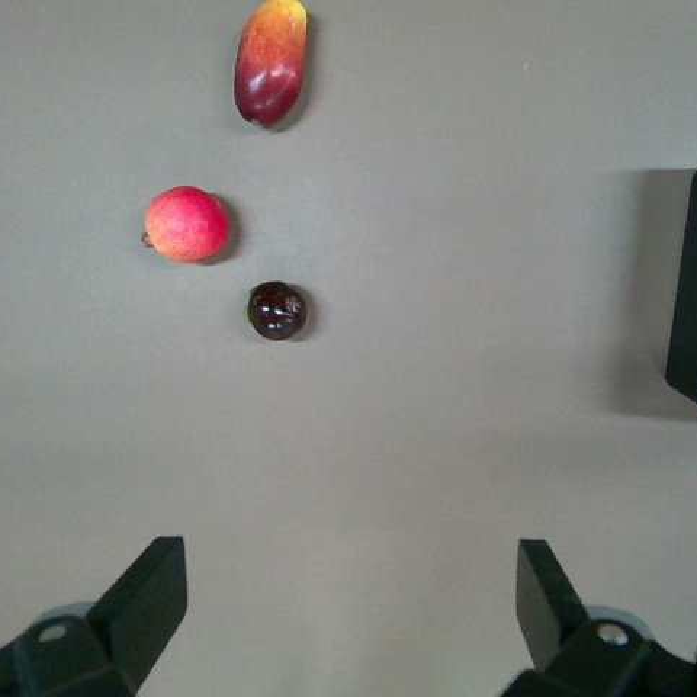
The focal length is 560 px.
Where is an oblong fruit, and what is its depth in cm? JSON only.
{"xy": [273, 39], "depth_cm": 53.0}
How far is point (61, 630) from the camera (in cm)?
10.4
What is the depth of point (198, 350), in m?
0.626
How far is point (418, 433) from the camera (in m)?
0.616
